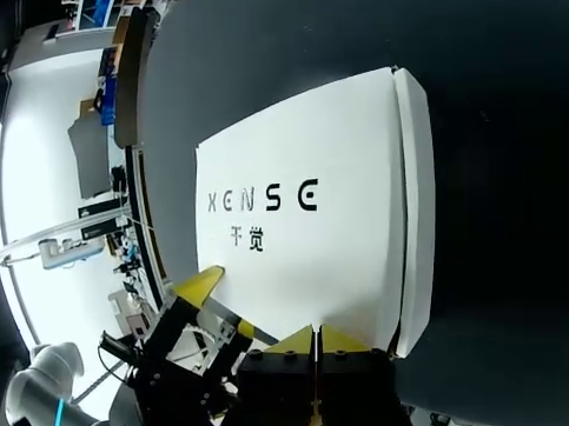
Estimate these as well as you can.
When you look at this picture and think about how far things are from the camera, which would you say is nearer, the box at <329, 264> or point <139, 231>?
the box at <329, 264>

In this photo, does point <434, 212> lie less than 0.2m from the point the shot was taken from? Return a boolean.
true

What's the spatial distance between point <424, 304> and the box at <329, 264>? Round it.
0.06m

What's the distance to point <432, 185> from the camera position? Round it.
0.11m

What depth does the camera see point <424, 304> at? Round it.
0.11m

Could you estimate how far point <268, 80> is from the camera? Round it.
0.20m

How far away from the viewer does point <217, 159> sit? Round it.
0.18m

